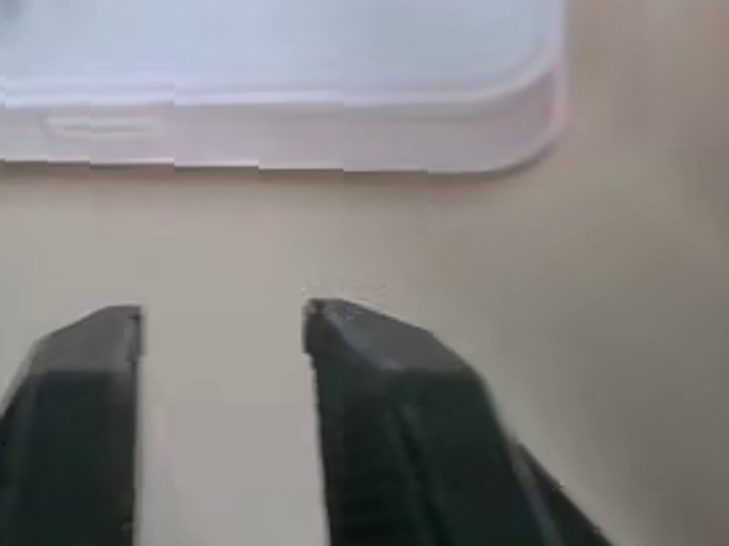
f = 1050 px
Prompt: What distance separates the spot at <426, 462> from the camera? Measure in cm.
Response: I'd estimate 6.9 cm.

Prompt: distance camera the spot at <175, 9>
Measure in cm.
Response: About 22.9 cm.

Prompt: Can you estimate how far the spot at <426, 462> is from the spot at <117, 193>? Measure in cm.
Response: Close to 18.5 cm.

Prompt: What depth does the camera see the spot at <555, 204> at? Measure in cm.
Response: Roughly 22.1 cm.

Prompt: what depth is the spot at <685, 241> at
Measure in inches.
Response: Roughly 8.4 in.

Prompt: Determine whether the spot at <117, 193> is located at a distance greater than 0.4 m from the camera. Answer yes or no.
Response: no

